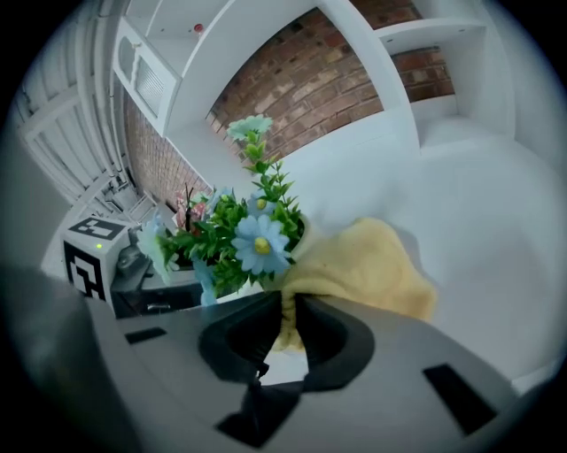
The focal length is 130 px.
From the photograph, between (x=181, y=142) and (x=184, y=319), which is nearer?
(x=184, y=319)

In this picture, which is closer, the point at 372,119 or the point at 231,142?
the point at 372,119

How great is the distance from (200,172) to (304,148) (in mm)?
481

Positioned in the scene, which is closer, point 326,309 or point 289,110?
point 326,309

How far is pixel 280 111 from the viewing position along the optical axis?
49.6 centimetres

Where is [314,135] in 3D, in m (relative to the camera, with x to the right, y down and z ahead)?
(0.123, -0.402, 0.534)

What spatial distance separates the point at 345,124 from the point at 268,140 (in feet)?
1.245

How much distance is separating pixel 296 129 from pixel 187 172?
116.6 centimetres

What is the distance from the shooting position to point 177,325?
43mm

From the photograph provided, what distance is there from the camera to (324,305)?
3.03 inches

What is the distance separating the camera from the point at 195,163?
1.689 feet

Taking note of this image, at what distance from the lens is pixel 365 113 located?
1.258 ft

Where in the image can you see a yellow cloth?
(362,264)

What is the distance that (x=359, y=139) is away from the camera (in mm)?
381

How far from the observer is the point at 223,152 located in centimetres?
63.0

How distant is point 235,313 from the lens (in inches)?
2.42

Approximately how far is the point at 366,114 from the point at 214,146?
71.7 cm

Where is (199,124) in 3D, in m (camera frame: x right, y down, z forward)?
(-0.455, -0.527, 0.530)
